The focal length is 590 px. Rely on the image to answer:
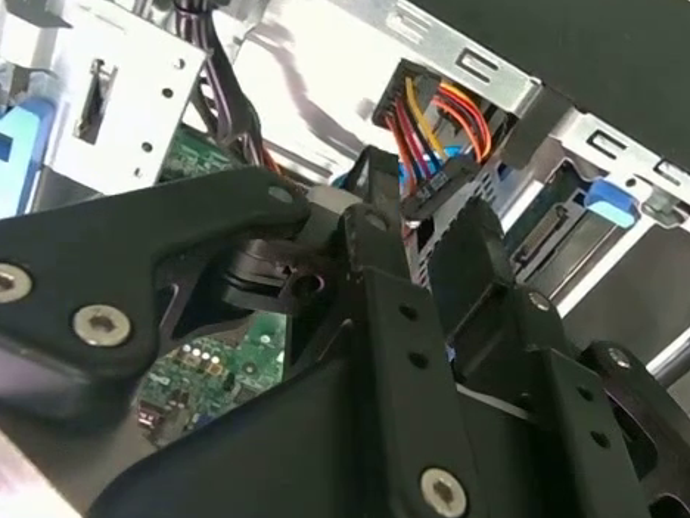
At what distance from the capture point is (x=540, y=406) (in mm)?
91

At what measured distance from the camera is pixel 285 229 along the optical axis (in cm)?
10.9

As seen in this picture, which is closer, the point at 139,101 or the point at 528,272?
the point at 139,101

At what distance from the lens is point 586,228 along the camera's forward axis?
201 millimetres

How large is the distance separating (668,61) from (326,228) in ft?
0.348

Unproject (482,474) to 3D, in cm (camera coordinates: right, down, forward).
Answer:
(1.8, 2.9, 7.7)

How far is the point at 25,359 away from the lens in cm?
6.3

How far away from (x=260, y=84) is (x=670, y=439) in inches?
11.58

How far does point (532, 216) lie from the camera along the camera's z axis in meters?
0.208

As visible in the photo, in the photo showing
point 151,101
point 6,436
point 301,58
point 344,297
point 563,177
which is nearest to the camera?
point 6,436

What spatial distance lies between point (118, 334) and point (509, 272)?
0.086m

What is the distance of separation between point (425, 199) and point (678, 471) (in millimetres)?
89

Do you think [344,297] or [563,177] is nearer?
[344,297]

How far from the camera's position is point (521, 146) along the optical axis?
16.9cm

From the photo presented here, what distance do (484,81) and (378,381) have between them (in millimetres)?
113

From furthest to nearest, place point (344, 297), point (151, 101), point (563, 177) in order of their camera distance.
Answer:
point (563, 177) > point (151, 101) > point (344, 297)

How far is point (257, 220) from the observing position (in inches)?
4.06

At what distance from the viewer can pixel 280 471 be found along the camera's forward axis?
0.217 ft

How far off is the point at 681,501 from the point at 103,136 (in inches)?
6.97

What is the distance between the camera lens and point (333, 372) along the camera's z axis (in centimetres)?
8.2

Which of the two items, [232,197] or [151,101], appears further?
[151,101]

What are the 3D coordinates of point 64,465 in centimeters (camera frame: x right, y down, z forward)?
(-3.0, 2.2, 6.5)

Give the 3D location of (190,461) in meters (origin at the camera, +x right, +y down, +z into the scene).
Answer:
(-0.016, 0.021, 0.063)
